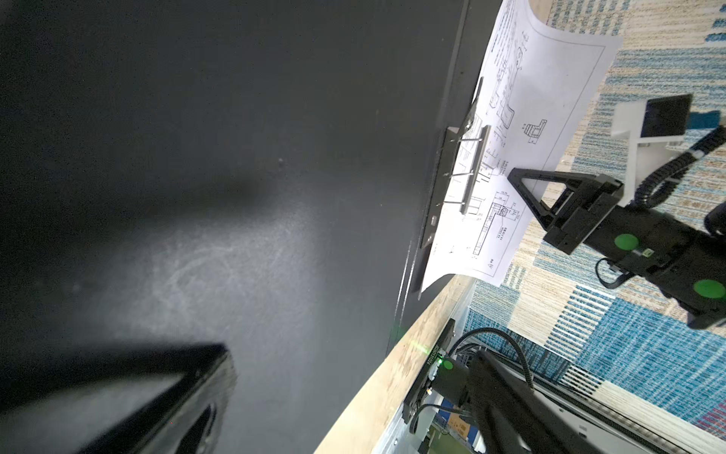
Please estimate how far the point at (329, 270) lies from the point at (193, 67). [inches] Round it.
3
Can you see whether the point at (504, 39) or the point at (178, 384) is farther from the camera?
point at (504, 39)
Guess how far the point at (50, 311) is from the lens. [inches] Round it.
2
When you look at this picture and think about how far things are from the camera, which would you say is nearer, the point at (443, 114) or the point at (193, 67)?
point at (193, 67)
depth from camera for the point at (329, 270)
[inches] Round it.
5
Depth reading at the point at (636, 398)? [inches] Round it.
22
